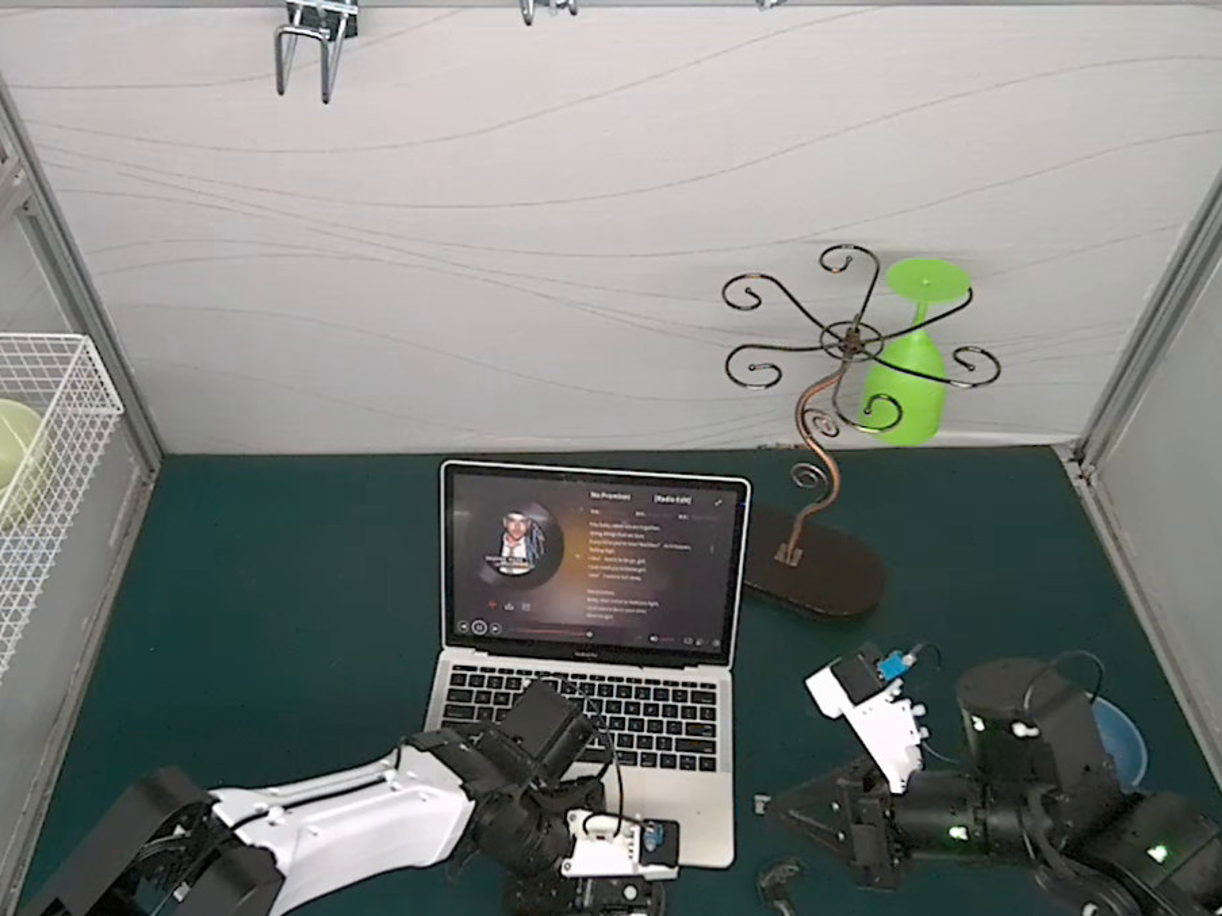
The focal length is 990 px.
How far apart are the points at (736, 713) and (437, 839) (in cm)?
45.7
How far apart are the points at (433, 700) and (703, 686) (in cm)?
27.5
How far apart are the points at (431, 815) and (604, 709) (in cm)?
40.2
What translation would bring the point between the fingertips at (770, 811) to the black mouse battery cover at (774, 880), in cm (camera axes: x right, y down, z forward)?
3.7, 11.1, 18.1
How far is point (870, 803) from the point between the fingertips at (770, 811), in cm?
11.0
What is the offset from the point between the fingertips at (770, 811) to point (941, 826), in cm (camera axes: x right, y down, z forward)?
9.0, -1.6, -9.4
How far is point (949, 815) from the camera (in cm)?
61.8
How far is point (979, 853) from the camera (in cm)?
61.6
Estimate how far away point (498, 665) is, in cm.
103.2
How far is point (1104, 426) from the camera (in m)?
1.220
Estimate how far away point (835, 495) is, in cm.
101.6
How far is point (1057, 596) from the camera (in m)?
1.115
